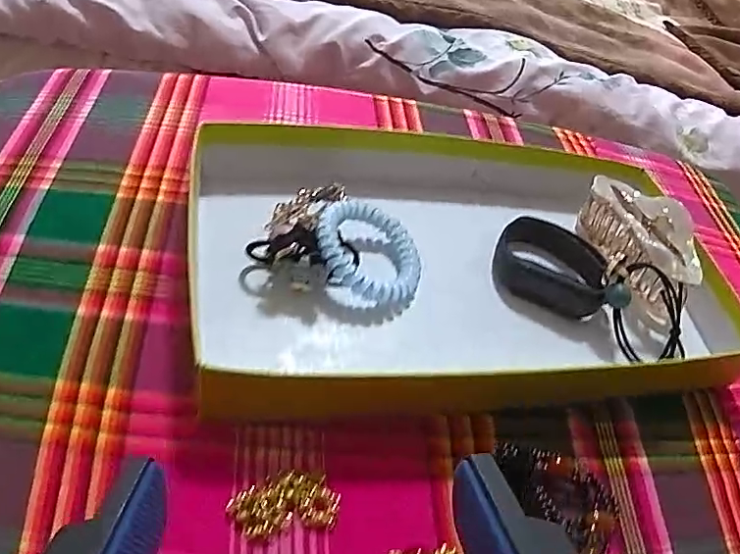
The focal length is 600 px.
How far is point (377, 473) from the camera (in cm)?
21.3
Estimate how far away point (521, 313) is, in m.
0.277
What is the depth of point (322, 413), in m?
0.217
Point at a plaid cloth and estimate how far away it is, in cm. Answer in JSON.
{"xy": [13, 350], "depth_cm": 21.8}
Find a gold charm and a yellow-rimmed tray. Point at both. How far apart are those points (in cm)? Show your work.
Gold charm: at (263, 510), depth ≈ 19.4 cm
Yellow-rimmed tray: at (280, 350), depth ≈ 24.0 cm
Difference across the image ≈ 5.1 cm
Depth difference = 24.0 − 19.4 = 4.6 cm
Distance = √(difference across the image² + depth difference²) = √(5.1² + 4.6²) = 6.9 cm
